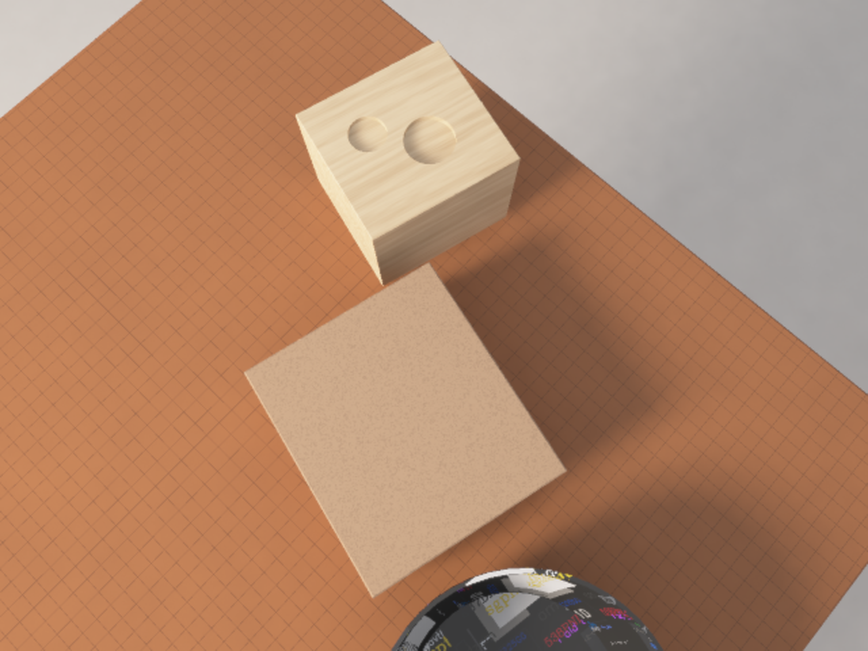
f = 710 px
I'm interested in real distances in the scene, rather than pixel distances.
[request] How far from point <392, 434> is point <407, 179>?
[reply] 0.13 m
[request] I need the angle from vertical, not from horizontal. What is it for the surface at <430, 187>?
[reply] 90 degrees
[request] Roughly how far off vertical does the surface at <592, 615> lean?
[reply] 22 degrees
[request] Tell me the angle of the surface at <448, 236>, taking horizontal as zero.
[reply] 90 degrees
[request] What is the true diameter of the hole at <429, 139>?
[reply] 0.03 m
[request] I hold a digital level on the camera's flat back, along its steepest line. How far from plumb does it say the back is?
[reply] 76 degrees
